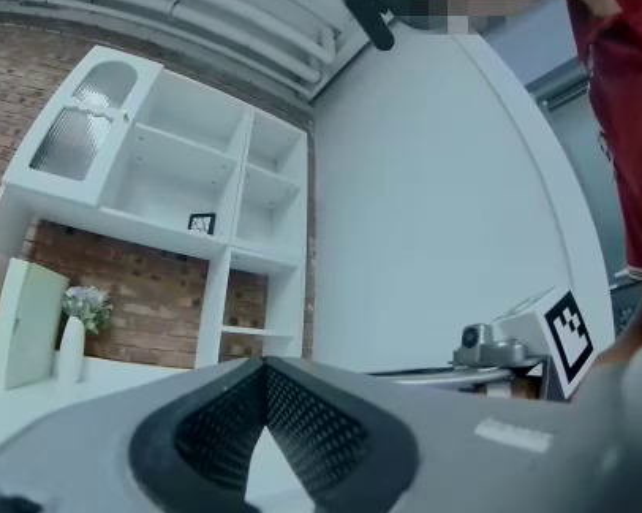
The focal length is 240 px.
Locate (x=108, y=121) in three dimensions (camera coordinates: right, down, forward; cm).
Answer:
(-63.1, -42.8, 48.0)

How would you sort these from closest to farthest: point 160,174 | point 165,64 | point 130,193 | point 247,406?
point 247,406 < point 130,193 < point 160,174 < point 165,64

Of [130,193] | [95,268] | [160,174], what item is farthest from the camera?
[160,174]

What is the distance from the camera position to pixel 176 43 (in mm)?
1012

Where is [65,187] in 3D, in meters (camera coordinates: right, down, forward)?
(-0.650, -0.180, 0.379)

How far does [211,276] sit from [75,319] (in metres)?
0.483

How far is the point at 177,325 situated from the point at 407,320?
89.3 centimetres

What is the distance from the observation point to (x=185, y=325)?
812mm

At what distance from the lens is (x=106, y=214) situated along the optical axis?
0.474m

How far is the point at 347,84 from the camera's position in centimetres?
151.5

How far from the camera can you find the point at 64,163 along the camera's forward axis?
15.09 inches

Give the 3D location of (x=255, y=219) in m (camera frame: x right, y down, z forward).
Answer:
(-0.297, -0.172, 1.058)

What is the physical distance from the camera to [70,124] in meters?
0.398

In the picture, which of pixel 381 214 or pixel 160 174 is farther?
pixel 381 214

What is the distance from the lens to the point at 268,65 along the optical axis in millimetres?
1283

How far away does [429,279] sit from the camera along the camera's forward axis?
92.0cm

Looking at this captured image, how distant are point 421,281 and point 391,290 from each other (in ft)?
0.437

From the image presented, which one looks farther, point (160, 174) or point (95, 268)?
point (160, 174)

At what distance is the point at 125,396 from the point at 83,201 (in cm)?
67.0

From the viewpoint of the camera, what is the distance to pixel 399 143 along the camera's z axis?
3.734 ft

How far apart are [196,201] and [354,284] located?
31.91 inches

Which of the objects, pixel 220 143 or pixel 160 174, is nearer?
pixel 160 174

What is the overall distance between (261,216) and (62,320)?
912 mm
